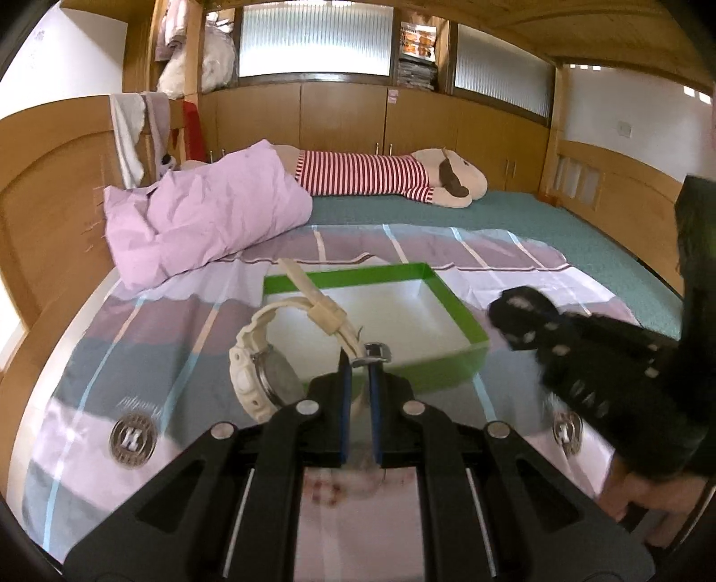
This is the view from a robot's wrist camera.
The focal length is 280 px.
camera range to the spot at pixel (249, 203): 60.5 centimeters
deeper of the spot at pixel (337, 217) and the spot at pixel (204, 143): the spot at pixel (204, 143)
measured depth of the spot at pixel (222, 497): 4.5 centimeters
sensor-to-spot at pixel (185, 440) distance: 23.8 centimeters
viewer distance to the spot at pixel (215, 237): 54.0 centimeters
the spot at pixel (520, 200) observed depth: 122.4 centimeters
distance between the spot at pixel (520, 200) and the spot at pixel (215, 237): 139.9 centimeters
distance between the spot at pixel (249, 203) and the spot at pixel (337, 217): 29.1 centimeters
